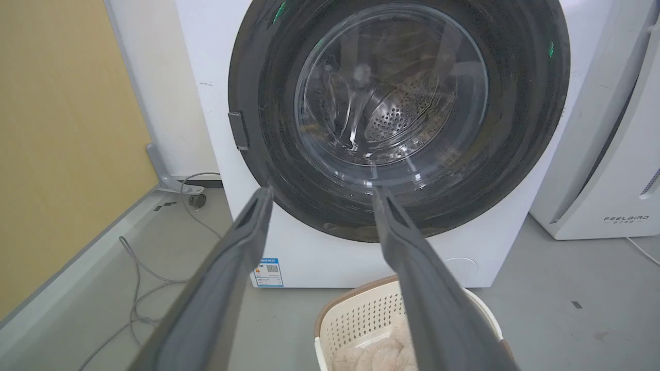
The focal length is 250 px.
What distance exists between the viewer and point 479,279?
603mm

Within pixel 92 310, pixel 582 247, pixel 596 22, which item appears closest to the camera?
pixel 596 22

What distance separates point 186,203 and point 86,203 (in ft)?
1.12

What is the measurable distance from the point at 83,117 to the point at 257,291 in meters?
0.74

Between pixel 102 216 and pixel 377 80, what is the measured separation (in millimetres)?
957

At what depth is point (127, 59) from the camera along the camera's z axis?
86.6 centimetres

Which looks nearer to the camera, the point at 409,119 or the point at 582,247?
the point at 409,119

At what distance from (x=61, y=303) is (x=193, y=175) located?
593 mm

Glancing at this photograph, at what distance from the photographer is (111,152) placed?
832 mm

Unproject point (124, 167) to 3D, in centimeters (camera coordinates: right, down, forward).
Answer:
(-72.4, -4.3, 88.3)

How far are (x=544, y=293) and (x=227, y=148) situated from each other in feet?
2.76

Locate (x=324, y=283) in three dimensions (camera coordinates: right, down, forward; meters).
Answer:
(-0.006, 0.261, 0.628)

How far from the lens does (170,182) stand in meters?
1.07

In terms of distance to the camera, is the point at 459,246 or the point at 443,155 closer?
the point at 443,155

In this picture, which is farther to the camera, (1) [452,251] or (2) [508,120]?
(1) [452,251]

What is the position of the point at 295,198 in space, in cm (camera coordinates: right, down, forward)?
(-5.8, 3.4, 45.6)

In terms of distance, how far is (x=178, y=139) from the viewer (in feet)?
3.37

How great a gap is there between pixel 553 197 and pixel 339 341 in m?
0.78

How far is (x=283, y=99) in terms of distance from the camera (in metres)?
0.41

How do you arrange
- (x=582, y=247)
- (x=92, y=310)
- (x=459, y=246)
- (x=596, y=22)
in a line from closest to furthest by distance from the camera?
(x=596, y=22) < (x=459, y=246) < (x=92, y=310) < (x=582, y=247)

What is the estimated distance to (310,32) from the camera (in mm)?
350

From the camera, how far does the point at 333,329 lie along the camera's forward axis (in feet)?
1.62

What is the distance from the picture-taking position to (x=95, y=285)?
72.4cm
